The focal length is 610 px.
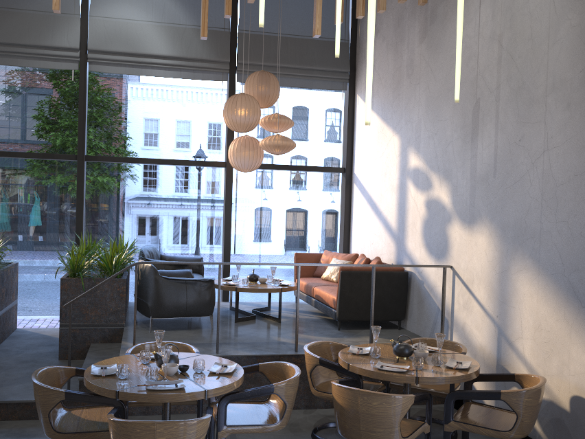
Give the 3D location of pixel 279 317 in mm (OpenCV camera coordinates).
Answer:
(-163, 1178, 7345)

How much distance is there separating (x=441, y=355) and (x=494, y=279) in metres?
1.17

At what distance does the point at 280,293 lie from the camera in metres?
7.33

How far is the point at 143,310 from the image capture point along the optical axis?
6.61m

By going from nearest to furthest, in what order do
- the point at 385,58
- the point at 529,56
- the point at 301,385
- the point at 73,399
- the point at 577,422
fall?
the point at 73,399, the point at 577,422, the point at 529,56, the point at 301,385, the point at 385,58

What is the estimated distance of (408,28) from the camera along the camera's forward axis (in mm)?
7416

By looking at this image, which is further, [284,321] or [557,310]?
[284,321]

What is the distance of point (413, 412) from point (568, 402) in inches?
67.0

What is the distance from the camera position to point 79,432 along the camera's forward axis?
3.84 m

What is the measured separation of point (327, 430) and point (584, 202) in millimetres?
2788

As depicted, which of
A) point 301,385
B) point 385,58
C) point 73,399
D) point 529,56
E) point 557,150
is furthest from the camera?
point 385,58

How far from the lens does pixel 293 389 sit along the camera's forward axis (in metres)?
4.21

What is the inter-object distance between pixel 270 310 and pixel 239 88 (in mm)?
19453

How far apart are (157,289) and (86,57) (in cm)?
375

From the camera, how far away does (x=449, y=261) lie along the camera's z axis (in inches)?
247

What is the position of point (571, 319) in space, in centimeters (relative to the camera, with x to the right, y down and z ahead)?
(203, 73, 450)

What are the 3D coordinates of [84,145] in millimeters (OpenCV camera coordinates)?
(-2874, -1013, 8319)

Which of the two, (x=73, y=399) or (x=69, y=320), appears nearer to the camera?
(x=73, y=399)

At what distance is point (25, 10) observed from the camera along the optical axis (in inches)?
319

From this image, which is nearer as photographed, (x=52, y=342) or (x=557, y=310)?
(x=557, y=310)

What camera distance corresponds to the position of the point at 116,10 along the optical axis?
8404 millimetres

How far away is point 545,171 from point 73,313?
16.2ft

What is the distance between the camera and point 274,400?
15.0 ft
